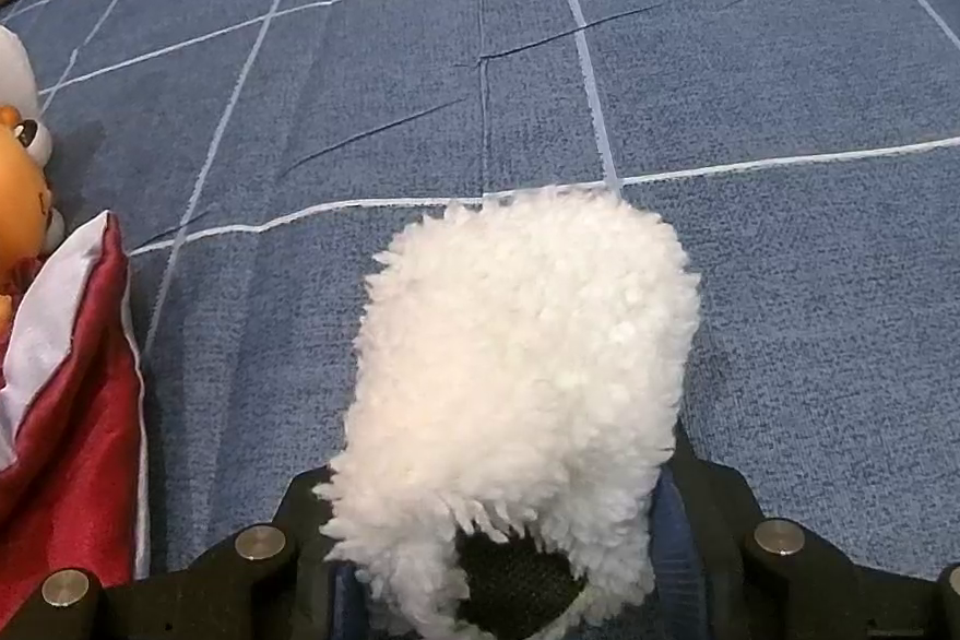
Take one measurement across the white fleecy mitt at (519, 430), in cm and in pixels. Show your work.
True span ≈ 4.5 cm
Endpoints: (352, 402), (667, 455)
Span in pixels = sqrt((667 - 352)^2 + (455 - 402)^2) = 319 px
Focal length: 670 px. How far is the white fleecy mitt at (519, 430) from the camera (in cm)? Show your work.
Distance from the camera = focal length * true span / span in pixels = 670 * 4.5 / 319 = 9.5 cm
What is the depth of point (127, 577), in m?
0.10
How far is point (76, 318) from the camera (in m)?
0.12
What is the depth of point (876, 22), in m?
0.19
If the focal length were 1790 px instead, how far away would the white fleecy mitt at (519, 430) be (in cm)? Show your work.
Distance from the camera = focal length * true span / span in pixels = 1790 * 4.5 / 319 = 25.3 cm
